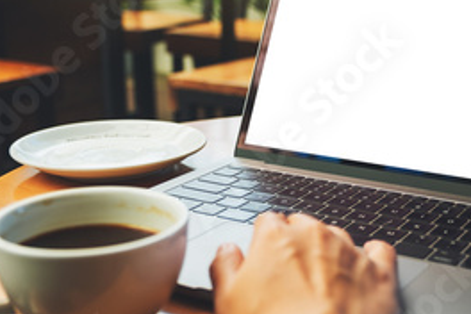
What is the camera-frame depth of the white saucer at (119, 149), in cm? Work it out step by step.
Edges: (9, 155), (206, 143)
Actual size across the view ≈ 23.2 cm
Apparent size = √((206 - 9)² + (155 - 143)²) = 197 px
Focal length ≈ 750 px
Distance = focal length · actual size / apparent size = 750 · 23.2 / 197 = 88.3 cm
